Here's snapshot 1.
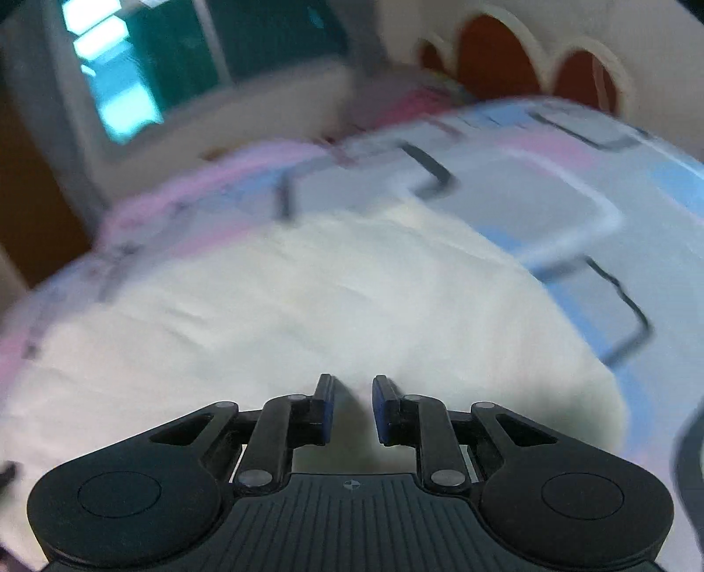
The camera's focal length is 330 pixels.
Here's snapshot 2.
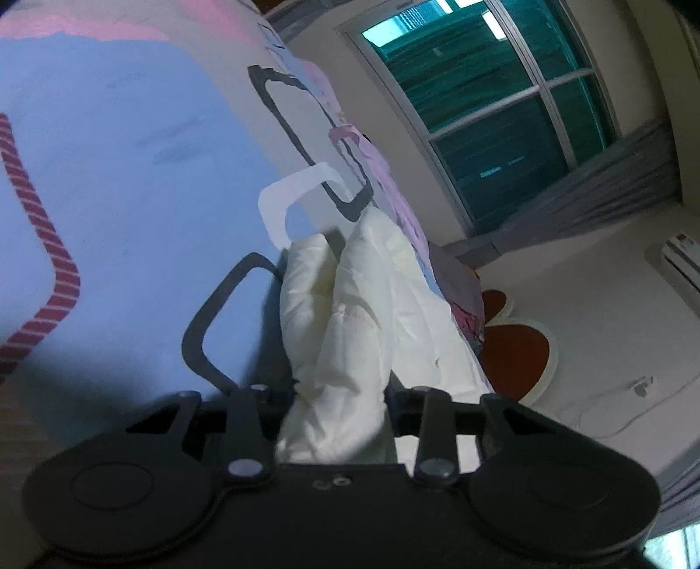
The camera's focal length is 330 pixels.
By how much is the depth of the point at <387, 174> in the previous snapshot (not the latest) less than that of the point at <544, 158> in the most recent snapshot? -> 125.7 cm.
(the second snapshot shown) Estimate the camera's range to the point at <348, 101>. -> About 165.9 cm.
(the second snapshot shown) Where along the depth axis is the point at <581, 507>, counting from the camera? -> About 4.0 cm.
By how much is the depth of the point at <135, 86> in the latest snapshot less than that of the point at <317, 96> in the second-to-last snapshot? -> 148.9 cm.
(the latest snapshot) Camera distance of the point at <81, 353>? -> About 9.1 cm.
